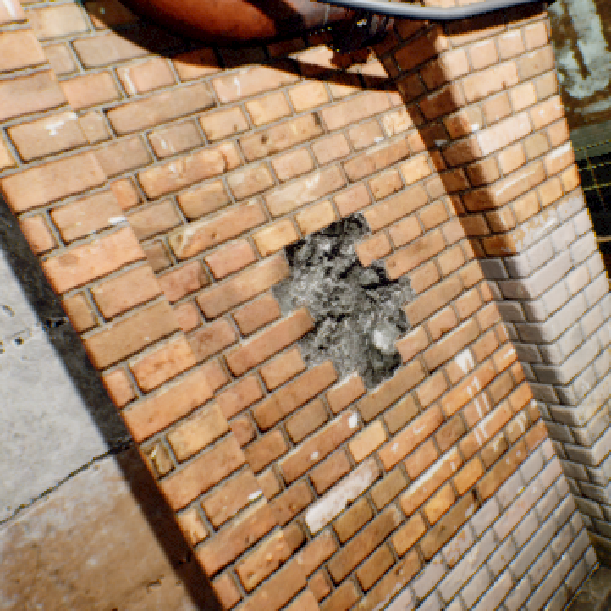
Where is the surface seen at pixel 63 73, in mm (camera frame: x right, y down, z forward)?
(-608, -594, 1392)

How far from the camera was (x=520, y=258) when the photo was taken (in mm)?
1869

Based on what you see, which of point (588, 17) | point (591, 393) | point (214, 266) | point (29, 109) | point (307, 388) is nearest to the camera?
point (29, 109)

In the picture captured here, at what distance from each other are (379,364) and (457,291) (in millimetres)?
438

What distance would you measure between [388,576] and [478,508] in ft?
1.42

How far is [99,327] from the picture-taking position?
1287 millimetres

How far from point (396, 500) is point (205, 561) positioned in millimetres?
719

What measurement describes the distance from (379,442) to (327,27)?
1353mm

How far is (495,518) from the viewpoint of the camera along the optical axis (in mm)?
2084

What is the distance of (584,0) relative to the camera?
31.5 ft

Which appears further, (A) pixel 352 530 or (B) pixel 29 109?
(A) pixel 352 530

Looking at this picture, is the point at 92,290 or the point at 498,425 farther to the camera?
the point at 498,425

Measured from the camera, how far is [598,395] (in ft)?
6.87

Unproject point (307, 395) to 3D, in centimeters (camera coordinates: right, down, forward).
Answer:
(1, 27, 172)

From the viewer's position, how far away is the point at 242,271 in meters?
1.62

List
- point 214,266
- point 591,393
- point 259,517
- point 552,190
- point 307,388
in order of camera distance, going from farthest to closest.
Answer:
point 591,393, point 552,190, point 307,388, point 214,266, point 259,517

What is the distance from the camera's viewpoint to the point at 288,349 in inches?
66.4

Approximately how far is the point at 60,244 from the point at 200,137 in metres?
0.52

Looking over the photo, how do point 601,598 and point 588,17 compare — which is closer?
point 601,598

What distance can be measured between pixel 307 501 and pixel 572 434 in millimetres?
1121

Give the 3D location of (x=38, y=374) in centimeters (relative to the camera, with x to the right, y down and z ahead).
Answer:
(-59, 15, 131)

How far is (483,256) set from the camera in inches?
79.1

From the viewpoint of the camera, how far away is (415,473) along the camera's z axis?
191cm
